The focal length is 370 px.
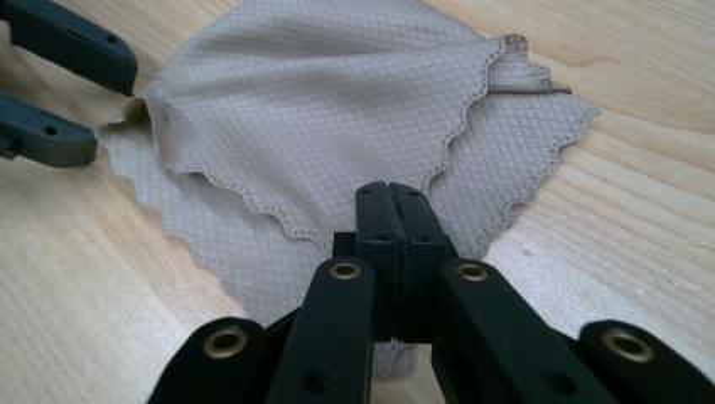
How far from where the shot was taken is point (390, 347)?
0.09 metres

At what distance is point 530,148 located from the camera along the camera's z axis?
112mm

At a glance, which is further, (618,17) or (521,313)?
(618,17)

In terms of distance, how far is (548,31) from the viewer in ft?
0.50

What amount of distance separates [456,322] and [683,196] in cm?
10.7

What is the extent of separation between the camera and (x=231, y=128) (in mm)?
125

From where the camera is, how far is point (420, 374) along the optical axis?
94mm

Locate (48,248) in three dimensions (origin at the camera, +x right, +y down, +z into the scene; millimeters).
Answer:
(-106, 16, 125)

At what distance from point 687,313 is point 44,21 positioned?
0.22 metres

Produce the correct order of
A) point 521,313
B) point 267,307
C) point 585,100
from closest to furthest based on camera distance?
point 521,313 → point 267,307 → point 585,100

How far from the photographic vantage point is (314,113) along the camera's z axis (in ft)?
0.41

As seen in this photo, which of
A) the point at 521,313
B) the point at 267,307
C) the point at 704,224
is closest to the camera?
the point at 521,313

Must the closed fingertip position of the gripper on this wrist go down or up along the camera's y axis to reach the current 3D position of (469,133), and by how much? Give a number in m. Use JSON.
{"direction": "up", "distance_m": 0.028}

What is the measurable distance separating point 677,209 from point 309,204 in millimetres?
117

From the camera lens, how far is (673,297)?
0.11 m

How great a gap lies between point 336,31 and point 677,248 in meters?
0.13

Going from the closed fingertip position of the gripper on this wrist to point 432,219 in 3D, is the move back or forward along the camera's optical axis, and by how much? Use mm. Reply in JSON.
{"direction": "back", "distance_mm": 30}

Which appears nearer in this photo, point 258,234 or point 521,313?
point 521,313

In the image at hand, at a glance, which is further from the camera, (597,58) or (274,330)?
(597,58)

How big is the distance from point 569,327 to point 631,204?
4.7cm

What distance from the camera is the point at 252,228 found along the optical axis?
0.10 metres

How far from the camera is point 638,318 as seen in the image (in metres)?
0.10

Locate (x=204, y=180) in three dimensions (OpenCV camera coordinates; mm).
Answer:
(-47, -6, 114)

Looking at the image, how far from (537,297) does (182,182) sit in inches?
4.44

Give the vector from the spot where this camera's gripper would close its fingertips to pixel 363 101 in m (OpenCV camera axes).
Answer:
(-0.007, -0.040, 0.009)

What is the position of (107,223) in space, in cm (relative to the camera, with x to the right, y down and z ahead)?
(-8.7, 0.7, 12.7)

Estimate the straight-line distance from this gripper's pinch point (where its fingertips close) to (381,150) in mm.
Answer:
23
